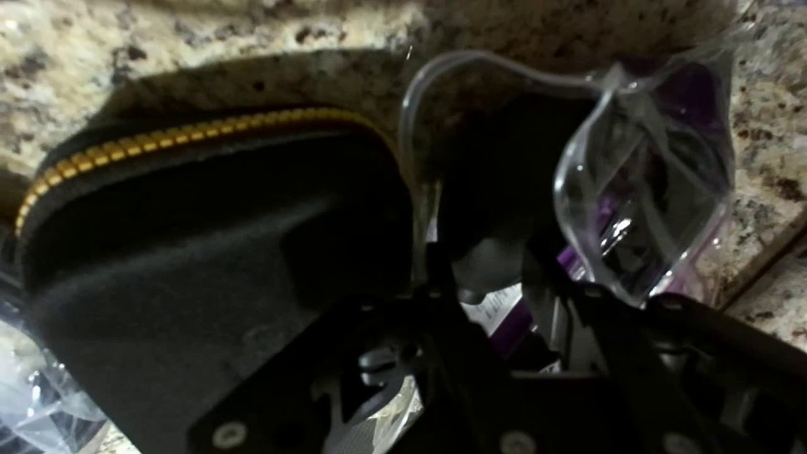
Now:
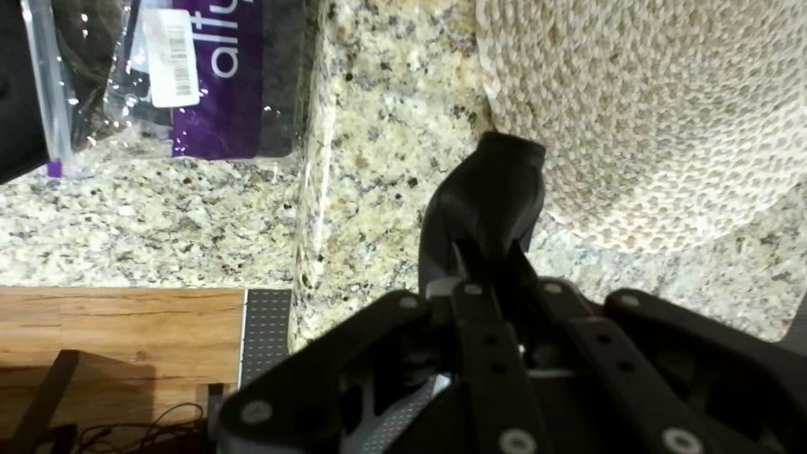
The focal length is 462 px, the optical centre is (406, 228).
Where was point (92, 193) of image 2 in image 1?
hidden
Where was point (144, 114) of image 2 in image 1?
hidden
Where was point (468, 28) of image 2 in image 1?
out of view
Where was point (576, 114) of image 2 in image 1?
out of view
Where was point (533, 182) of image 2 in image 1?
moved
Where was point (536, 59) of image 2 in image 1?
out of view
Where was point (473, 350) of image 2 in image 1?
on the gripper
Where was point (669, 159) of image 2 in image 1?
out of view
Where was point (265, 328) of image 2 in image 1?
hidden
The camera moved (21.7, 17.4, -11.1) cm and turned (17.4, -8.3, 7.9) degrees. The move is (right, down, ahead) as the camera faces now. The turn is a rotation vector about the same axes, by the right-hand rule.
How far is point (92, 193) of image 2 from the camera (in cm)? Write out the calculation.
Match in image 1: hidden, so can't triangulate
Depth: about 32.8 cm
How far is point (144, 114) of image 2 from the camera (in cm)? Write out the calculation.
Match in image 1: hidden, so can't triangulate
Depth: about 26.5 cm
